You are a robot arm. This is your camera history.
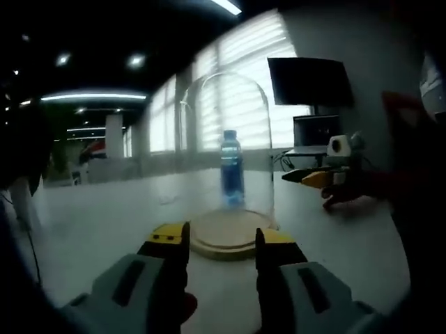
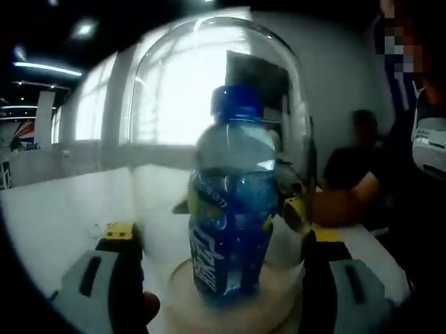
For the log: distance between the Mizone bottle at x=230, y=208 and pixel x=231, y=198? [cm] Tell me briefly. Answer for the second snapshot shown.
About 0.6 cm, straight-line.

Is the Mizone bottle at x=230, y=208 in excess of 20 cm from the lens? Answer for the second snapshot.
no

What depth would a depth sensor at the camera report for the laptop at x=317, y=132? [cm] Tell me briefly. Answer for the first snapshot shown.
Looks like 89.3 cm.

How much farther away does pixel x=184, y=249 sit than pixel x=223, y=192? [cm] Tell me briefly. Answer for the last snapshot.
Around 14.3 cm deeper.

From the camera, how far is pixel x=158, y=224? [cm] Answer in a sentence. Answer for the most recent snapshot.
Pixel x=158, y=224 sits about 29.3 cm away.

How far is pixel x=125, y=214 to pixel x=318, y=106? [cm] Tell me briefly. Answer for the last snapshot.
About 132.3 cm.

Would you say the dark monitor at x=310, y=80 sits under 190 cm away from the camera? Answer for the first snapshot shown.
yes

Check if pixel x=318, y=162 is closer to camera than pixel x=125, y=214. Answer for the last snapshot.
no

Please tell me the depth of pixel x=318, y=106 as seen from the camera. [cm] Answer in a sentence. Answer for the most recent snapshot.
The camera is 94.9 cm from pixel x=318, y=106.

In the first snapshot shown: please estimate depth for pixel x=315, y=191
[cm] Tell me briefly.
Close to 45.1 cm.

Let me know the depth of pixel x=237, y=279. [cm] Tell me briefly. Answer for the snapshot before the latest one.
Estimated at 13.8 cm.

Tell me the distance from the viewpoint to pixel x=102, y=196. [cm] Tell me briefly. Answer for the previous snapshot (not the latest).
Estimated at 50.1 cm.

